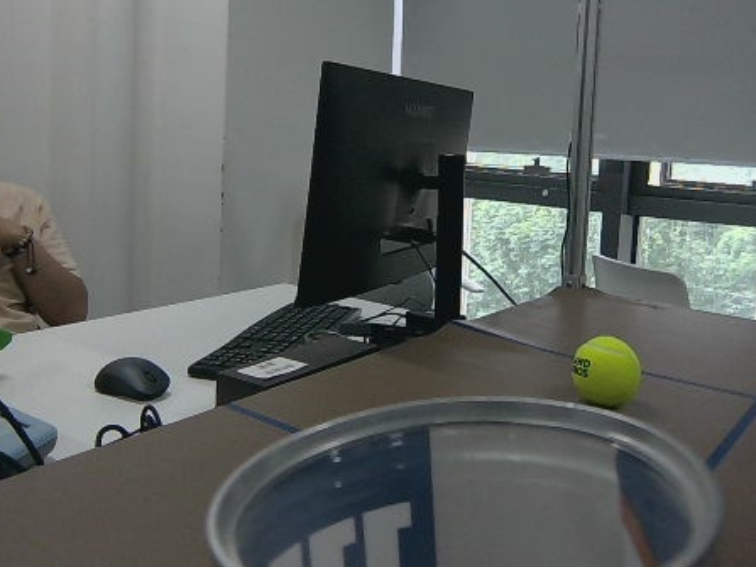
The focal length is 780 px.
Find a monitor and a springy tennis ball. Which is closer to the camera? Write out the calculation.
Monitor: at (393, 132), depth ≈ 114.7 cm
Springy tennis ball: at (606, 369), depth ≈ 77.6 cm
Comparison: 77.6 < 114.7
Closer to the camera: springy tennis ball
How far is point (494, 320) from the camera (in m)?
1.098
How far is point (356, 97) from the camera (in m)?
1.039
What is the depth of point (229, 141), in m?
2.340
